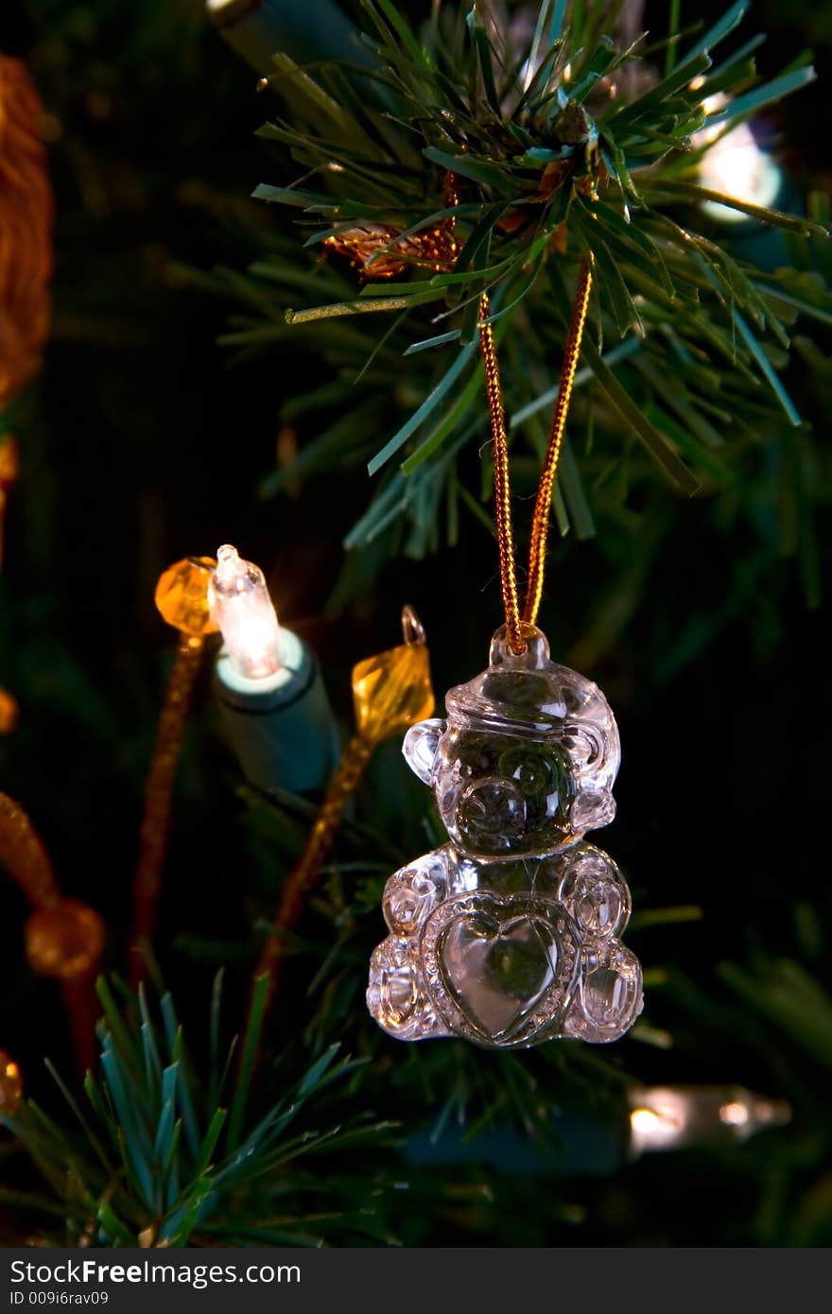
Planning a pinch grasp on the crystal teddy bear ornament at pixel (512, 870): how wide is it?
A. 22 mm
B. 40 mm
A.
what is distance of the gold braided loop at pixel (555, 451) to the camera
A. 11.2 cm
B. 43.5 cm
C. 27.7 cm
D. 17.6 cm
D.
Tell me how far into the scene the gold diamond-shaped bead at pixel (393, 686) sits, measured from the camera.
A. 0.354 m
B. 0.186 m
B.
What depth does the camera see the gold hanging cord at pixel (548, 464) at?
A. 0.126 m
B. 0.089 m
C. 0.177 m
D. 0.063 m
C.
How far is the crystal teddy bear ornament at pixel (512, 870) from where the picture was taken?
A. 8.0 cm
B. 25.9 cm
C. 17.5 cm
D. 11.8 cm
C.
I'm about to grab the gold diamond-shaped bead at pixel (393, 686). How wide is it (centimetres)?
0.9 cm.
